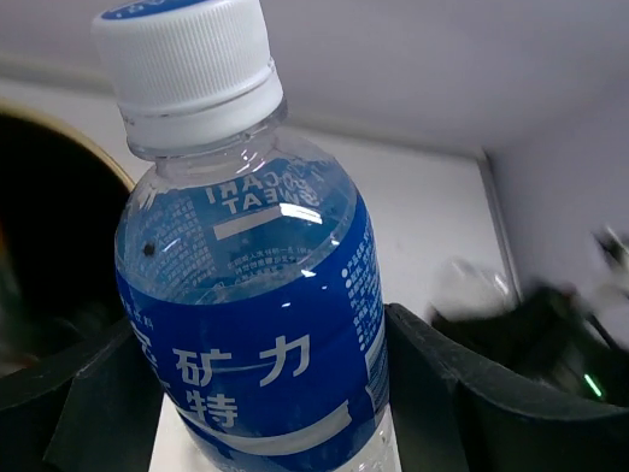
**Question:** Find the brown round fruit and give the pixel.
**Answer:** no brown round fruit in view

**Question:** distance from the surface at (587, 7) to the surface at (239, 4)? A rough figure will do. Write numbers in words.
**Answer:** seventy-two centimetres

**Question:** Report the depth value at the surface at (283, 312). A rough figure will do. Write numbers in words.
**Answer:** nine centimetres

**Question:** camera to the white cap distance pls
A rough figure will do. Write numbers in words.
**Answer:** eight centimetres

